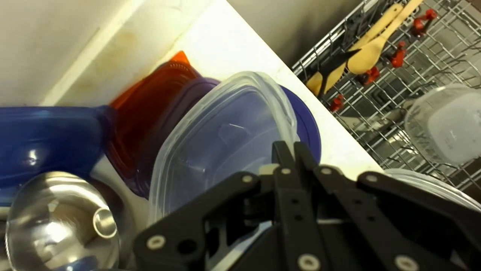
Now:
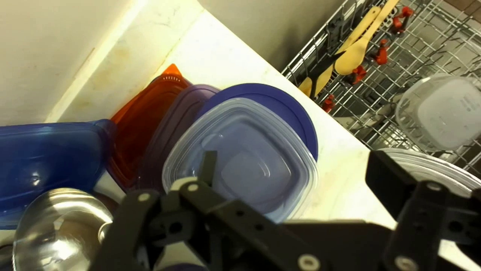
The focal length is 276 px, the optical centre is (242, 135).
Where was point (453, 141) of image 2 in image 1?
[460, 155]
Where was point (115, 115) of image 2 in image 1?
[116, 101]
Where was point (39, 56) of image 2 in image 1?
[40, 34]
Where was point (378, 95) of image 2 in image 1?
[388, 98]
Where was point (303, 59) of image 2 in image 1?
[316, 54]
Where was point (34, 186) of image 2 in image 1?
[30, 167]
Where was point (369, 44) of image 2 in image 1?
[386, 44]
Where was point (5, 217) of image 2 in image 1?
[1, 194]
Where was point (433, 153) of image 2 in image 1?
[436, 165]
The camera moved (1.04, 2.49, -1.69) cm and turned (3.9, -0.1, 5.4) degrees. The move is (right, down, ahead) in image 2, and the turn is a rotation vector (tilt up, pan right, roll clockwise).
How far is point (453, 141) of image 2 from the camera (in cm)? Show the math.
In image 1: (460, 155)
Lens distortion: small
Without the rotation = (460, 155) rotated by (-3.9, 0.1, -5.4) degrees = (464, 153)
Disparity in y = 153 - 141 = 12 px
Pixels from centre = 153 - 135 = 18 px
Depth = (focal length × move down - pixels from centre × move ahead) / disparity = (276 × 2.49 - 18 × (-1.69)) / 12 = (687.24 - (-30.42)) / 12 = 717.66 / 12 = 59.8 cm
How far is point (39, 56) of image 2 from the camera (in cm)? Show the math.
In image 1: (40, 34)
Lens distortion: small
Without the rotation = (40, 34) rotated by (-3.9, 0.1, -5.4) degrees = (37, 74)
Disparity in y = 74 - 56 = 18 px
Pixels from centre = 74 - 135 = -61 px
Depth = (focal length × move down - pixels from centre × move ahead) / disparity = (276 × 2.49 - (-61) × (-1.69)) / 18 = (687.24 - 103.09) / 18 = 584.15 / 18 = 32.5 cm
